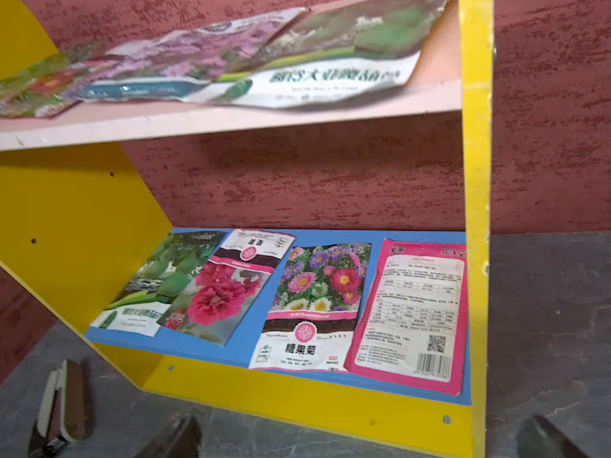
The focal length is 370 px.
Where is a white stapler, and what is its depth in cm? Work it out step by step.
Position in the image: (61, 412)
Edge pixels: (38, 408), (92, 421)
Size in the image = sqrt((92 - 38)^2 + (421 - 408)^2) = 56 px
True size: about 8.2 cm
Distance from the camera = focal length * true size / size in the image = 370 * 8.2 / 56 = 54.2 cm
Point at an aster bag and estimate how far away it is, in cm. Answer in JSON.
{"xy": [317, 301], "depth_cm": 42.8}
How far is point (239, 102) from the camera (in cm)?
19.1
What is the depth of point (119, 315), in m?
0.490
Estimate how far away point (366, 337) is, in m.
0.380
